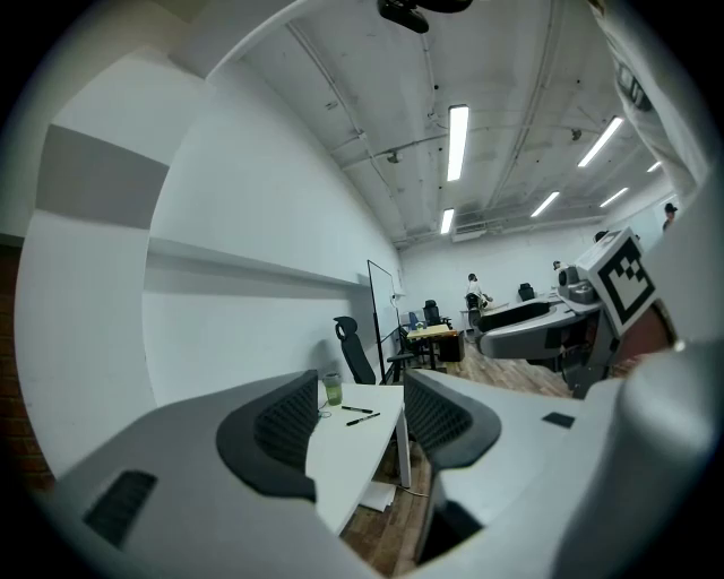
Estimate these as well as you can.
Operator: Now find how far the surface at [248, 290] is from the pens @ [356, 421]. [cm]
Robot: ~81.0 cm.
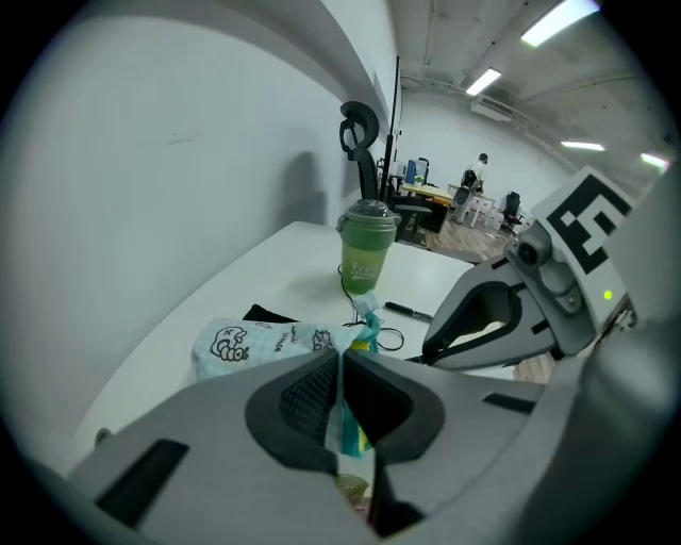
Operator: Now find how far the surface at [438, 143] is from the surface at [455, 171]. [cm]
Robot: ~87.7 cm.
